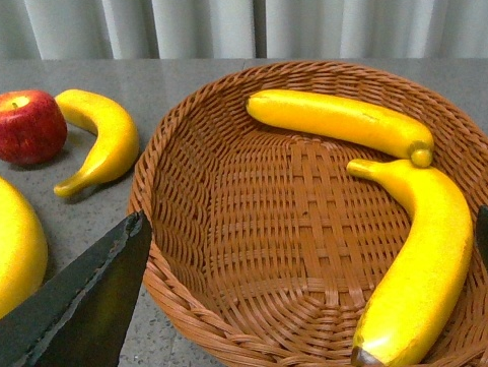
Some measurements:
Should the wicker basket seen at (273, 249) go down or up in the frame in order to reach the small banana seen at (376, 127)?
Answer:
up
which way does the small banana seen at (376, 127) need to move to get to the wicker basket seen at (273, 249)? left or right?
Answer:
left
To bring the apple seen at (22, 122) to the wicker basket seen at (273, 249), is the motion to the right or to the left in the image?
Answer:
right
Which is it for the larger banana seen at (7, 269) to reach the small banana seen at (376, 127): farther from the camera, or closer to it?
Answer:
farther
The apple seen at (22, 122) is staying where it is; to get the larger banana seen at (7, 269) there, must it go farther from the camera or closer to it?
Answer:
farther
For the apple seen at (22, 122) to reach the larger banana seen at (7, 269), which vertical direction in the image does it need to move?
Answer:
down
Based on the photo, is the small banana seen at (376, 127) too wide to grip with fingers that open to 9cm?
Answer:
no
